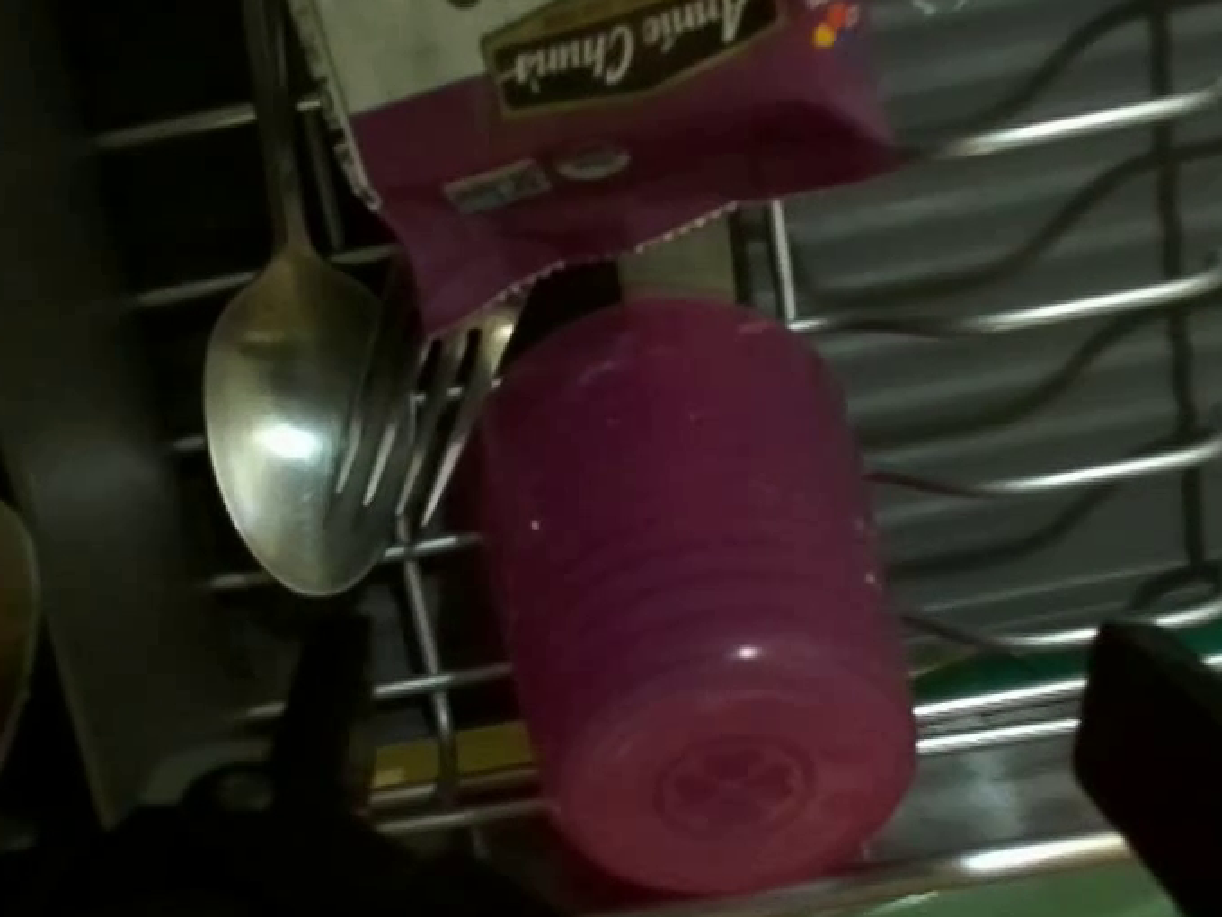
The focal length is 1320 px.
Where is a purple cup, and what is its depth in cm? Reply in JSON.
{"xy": [699, 588], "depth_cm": 19.1}
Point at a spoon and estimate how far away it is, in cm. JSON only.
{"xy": [290, 427], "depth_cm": 25.5}
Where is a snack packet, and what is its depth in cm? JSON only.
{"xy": [610, 67], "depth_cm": 20.1}
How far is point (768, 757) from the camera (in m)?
0.19
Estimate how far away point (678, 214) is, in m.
0.22
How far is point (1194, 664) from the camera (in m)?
0.14
